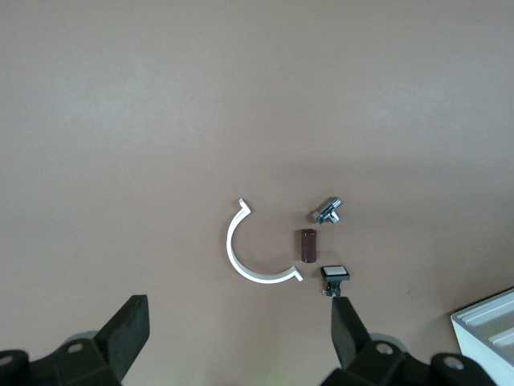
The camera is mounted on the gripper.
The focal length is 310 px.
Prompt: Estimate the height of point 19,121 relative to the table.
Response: approximately 0.0 centimetres

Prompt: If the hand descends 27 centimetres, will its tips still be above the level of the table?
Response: yes

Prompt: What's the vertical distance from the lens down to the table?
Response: approximately 58.1 centimetres

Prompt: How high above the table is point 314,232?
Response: approximately 1.6 centimetres

